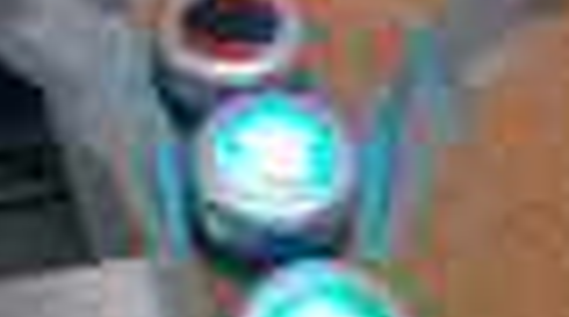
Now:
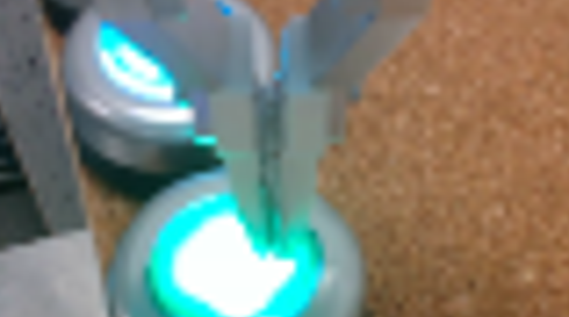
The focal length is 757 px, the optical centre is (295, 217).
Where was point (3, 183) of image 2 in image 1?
[46, 196]
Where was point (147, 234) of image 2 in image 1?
[253, 310]
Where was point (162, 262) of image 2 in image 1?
out of view
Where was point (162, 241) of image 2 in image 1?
out of view
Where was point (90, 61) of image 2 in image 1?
[209, 160]
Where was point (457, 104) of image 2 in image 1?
[504, 205]
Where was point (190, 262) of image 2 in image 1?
out of view
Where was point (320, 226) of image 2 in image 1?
[392, 314]
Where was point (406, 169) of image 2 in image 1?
[459, 260]
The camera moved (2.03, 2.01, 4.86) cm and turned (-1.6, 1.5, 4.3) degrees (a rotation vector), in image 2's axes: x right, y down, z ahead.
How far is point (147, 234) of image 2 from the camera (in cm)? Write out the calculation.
Same point in image 1: (253, 310)
Lens distortion: small
Without the rotation = (253, 310) rotated by (1.6, -1.5, -4.3) degrees = (240, 292)
Parallax in x = 240 - 147 = 93 px
Pixels from centre = 240 - 295 = -55 px
Depth = (focal length × move right - pixels from centre × move ahead) / parallax = (757 × 2.03 - (-55) × 4.86) / 93 = (1536.71 - (-267.3)) / 93 = 1804.01 / 93 = 19.4 cm
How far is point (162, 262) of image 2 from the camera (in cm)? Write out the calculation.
Same point in image 1: out of view, so can't triangulate
Estimated depth ≈ 18.8 cm
